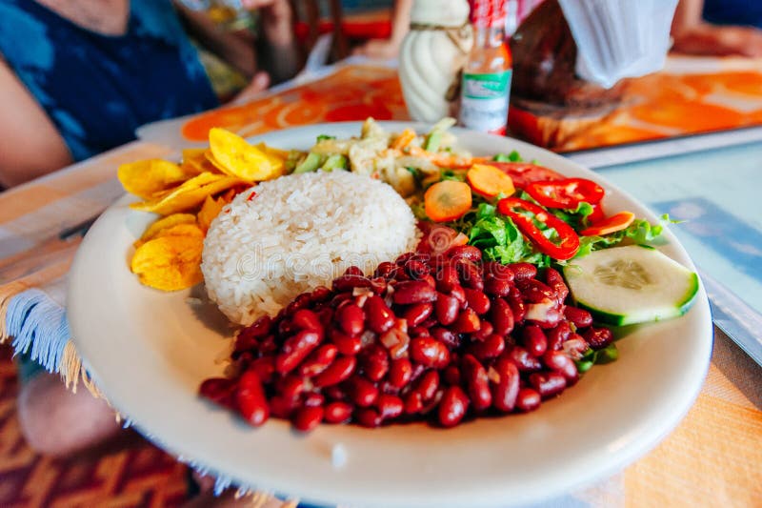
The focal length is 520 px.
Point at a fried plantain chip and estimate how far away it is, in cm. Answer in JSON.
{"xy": [188, 193], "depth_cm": 28.7}
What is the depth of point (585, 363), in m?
0.205
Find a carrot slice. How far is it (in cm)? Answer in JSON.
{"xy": [610, 224], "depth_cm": 25.6}
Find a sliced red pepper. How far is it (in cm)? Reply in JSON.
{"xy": [535, 232], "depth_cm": 25.8}
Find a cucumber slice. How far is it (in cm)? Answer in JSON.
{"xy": [631, 285], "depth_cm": 22.5}
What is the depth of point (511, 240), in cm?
25.9
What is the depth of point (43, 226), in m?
0.318
